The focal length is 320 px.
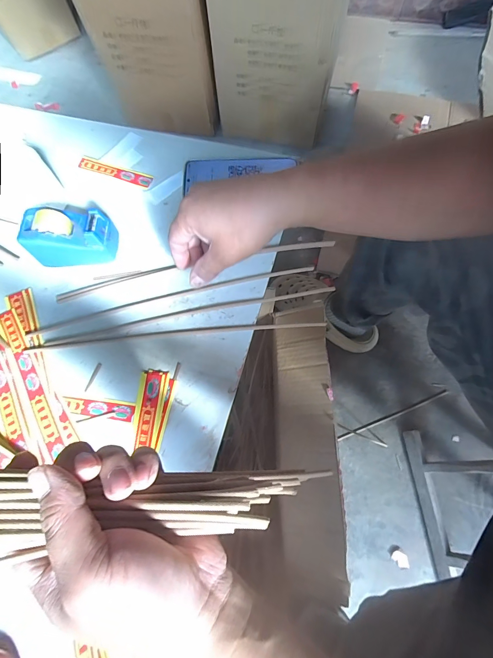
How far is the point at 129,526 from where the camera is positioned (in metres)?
0.181

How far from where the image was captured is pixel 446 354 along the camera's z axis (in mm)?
427

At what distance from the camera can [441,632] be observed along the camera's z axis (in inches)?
11.19

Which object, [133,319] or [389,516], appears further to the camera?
[389,516]

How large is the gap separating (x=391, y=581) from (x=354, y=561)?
81 millimetres

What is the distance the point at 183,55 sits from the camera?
83.7 centimetres

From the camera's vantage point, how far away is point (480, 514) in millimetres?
673

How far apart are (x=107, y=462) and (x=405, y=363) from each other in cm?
76.7

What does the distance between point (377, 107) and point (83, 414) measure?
48.69 inches

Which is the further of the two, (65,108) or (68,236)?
(65,108)

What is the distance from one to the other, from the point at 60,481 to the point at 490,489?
2.799 ft

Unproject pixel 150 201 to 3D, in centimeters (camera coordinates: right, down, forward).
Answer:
(-13.4, -17.7, 44.3)

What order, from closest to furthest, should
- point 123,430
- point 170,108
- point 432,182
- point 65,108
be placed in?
1. point 432,182
2. point 123,430
3. point 170,108
4. point 65,108

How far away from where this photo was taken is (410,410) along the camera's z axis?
2.444 ft

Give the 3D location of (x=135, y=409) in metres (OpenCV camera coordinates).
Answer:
(-0.121, 0.087, 0.348)

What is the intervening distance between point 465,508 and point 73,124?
1.033m

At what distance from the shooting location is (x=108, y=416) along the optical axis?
345 millimetres

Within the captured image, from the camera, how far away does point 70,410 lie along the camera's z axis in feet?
1.146

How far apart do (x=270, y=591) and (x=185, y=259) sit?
45.4 cm

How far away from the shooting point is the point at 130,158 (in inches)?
18.39

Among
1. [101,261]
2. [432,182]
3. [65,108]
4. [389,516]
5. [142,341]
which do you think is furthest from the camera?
[65,108]

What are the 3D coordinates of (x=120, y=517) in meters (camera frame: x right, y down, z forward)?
(-0.072, 0.108, 0.182)
